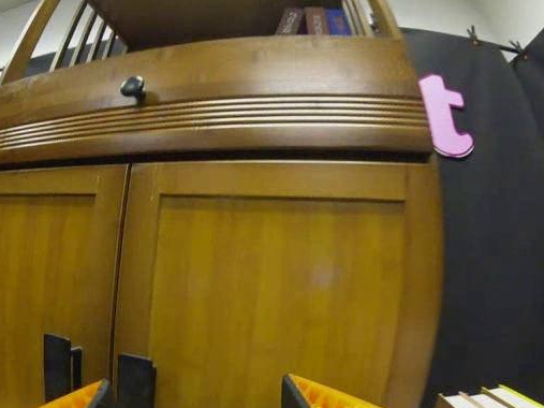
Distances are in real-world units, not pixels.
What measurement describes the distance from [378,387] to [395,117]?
0.869ft

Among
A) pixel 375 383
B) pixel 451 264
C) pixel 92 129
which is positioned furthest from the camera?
pixel 451 264

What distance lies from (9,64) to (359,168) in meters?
0.609

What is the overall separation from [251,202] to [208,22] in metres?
0.671

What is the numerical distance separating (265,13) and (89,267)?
0.730 m

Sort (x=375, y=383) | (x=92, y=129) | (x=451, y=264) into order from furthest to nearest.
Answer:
(x=451, y=264), (x=92, y=129), (x=375, y=383)

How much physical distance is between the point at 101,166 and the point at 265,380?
0.935 ft

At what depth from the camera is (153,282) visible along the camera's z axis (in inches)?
11.30

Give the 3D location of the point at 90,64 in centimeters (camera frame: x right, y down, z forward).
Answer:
(-22.6, -21.5, 37.2)

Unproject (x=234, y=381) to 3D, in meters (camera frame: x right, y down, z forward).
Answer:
(-0.025, 0.174, 0.260)

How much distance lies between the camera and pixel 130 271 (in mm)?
292

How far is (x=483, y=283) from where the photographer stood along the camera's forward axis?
68.8cm

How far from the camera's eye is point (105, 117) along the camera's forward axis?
338mm

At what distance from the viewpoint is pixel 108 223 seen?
12.01 inches

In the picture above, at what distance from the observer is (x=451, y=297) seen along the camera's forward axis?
0.688 m

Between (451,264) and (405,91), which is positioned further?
(451,264)

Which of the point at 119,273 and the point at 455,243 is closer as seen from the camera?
the point at 119,273

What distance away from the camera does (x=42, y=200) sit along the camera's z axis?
325 millimetres

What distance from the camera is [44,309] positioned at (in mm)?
294

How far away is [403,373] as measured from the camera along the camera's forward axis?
244 mm

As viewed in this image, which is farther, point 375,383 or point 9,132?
point 9,132

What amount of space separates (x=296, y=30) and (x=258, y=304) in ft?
1.931

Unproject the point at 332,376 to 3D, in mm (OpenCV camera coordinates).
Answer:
(58, 160, 253)
